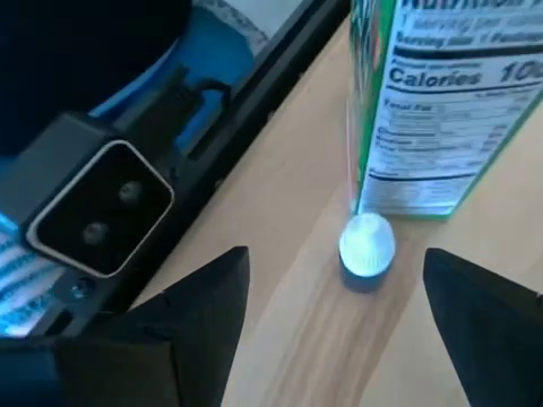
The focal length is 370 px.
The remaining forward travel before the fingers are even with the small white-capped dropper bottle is 1.0 cm.
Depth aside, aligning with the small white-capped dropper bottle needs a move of 0.9 cm right and 0.1 cm up.
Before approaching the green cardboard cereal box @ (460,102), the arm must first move 2.6 cm right and 4.7 cm up.
